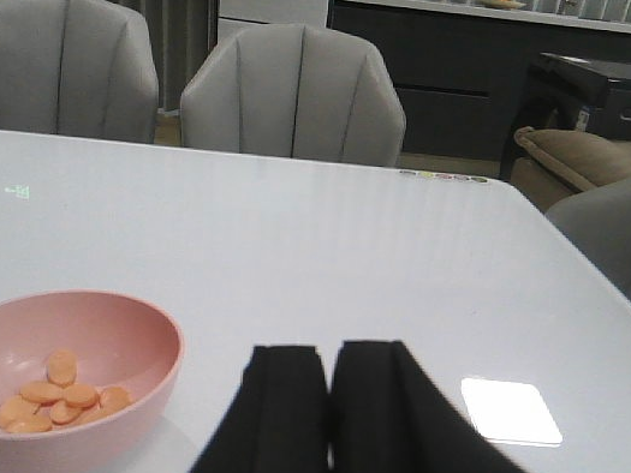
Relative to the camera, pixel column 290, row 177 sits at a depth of 84.4 centimetres.
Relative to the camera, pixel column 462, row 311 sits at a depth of 54.3 centimetres.
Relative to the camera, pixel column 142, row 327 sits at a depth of 39.0 centimetres.
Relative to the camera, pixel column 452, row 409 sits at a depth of 9.0 centimetres.
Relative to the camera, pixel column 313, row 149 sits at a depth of 132.7 centimetres.
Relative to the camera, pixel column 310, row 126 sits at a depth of 132.1 centimetres.
